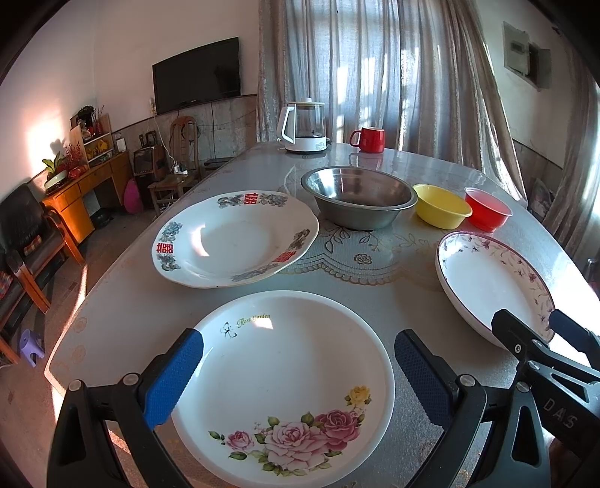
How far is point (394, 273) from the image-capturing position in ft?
0.750

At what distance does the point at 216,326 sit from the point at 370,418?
12.3cm

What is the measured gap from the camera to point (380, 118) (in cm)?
146.4

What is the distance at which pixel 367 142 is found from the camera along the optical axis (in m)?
0.642

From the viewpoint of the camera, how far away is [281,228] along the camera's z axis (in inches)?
11.15

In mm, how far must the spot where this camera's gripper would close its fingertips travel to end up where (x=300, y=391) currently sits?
50

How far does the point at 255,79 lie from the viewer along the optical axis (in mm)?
1467

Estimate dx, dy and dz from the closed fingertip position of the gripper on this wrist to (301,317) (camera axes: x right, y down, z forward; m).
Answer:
(0.002, 0.004, 0.030)

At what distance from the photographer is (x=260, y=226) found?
0.300 meters

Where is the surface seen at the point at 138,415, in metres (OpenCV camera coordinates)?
(-0.046, 0.044, 0.043)

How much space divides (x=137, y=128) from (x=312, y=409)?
2936 mm

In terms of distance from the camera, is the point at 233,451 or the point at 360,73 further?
the point at 360,73

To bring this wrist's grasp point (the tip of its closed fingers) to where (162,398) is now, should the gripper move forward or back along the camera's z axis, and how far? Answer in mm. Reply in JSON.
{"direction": "back", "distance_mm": 70}

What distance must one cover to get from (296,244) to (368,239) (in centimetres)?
9.8

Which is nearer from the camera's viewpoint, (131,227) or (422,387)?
(422,387)

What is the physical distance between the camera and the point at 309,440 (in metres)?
0.111

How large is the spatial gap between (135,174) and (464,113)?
3.181m

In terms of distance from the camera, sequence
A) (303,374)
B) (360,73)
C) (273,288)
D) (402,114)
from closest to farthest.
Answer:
(303,374) < (273,288) < (360,73) < (402,114)

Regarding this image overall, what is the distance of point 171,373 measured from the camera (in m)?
0.070

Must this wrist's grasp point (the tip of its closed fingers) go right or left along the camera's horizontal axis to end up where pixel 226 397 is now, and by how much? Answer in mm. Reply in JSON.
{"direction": "left", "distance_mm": 47}

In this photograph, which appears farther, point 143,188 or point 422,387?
point 143,188

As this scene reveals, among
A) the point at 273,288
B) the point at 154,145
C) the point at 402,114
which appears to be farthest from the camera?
the point at 154,145

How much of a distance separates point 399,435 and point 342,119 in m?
1.921

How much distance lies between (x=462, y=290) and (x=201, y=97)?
7.633 ft

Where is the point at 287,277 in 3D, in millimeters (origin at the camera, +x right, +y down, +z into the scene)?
(-10, 15, 227)

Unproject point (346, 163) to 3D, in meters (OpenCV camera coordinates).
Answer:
(0.122, -0.253, 0.543)

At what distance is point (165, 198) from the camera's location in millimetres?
1911
